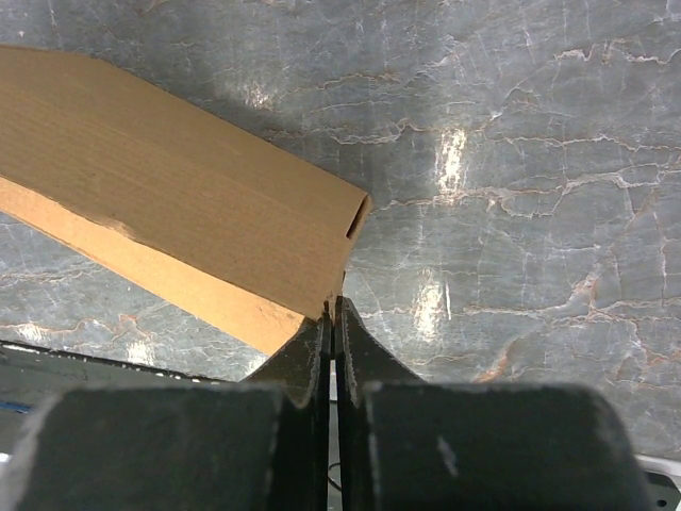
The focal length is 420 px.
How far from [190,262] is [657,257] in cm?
23.8

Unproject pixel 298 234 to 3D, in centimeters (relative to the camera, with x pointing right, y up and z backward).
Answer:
(-1.4, 0.8, -14.8)

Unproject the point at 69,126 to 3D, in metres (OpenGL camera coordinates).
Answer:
(-0.098, 0.047, -0.149)

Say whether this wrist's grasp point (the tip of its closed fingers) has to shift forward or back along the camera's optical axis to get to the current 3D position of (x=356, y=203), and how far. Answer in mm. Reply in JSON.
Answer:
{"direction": "forward", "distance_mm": 49}

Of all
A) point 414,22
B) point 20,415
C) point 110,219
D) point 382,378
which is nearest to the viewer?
point 382,378

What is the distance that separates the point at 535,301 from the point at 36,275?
0.34 metres

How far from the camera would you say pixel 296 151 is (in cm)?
23.5

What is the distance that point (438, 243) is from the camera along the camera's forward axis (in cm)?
24.0

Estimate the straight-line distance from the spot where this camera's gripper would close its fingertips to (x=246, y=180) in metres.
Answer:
0.06

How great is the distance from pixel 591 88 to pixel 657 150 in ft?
0.15

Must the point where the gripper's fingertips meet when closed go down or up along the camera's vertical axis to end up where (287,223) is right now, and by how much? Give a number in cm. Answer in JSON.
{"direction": "up", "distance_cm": 3.0}

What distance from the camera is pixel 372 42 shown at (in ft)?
0.69

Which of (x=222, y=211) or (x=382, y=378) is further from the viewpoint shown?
(x=222, y=211)

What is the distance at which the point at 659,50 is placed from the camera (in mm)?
192

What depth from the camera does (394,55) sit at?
0.21 meters

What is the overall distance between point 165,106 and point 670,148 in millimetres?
253

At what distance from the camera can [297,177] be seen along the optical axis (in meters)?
0.20

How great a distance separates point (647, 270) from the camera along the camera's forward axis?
22.7 centimetres

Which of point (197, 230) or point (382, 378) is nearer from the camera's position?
point (382, 378)

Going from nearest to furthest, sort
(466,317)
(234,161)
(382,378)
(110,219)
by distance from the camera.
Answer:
(382,378) < (110,219) < (234,161) < (466,317)

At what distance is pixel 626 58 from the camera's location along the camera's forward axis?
19.4 centimetres

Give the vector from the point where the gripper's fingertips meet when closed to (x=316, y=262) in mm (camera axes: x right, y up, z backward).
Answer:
(-5, 16, 10)

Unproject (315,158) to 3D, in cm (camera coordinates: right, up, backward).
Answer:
(-1.3, 5.5, -23.5)

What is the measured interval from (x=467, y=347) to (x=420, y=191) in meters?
0.10

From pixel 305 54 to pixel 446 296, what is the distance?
0.16 metres

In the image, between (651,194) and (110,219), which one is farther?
(651,194)

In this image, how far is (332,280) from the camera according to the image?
135 millimetres
